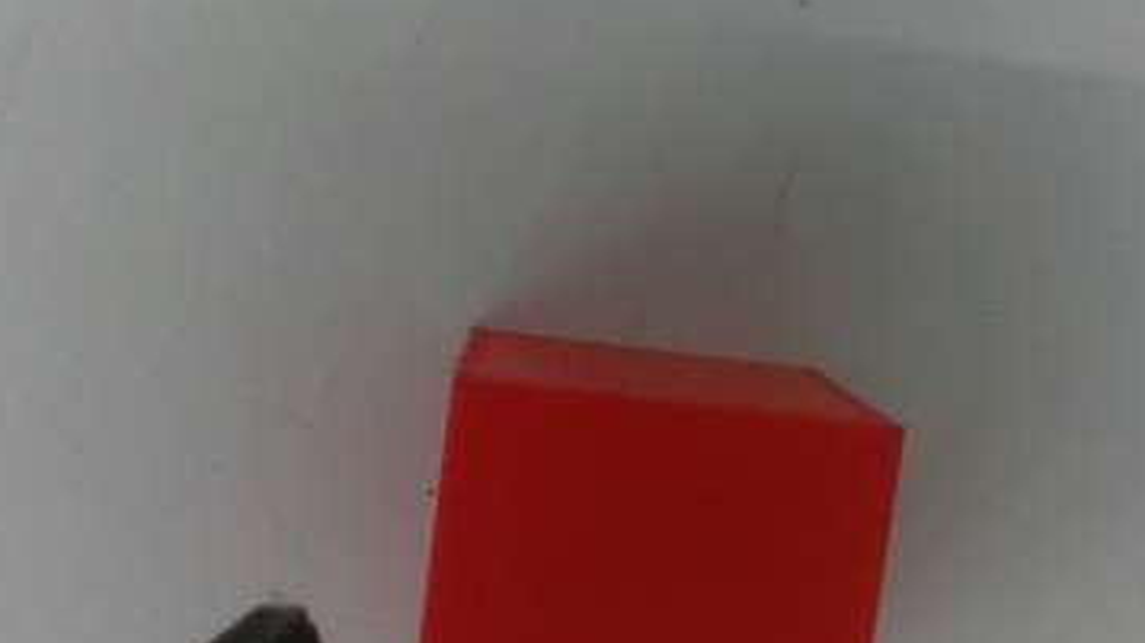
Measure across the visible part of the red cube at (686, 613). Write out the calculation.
Physical span ≈ 4.7 cm
Opposite edges: (425, 581), (873, 637)
Span in pixels = sqrt((873 - 425)^2 + (637 - 581)^2) = 451 px
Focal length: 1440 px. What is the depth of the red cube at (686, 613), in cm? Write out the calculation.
Distance from the camera = focal length * physical span / span in pixels = 1440 * 4.7 / 451 = 15.0 cm
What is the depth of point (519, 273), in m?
0.196
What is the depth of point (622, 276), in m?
0.198
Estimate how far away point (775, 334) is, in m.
0.202
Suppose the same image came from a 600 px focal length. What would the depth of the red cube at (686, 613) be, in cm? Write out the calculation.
Distance from the camera = focal length * physical span / span in pixels = 600 * 4.7 / 451 = 6.3 cm
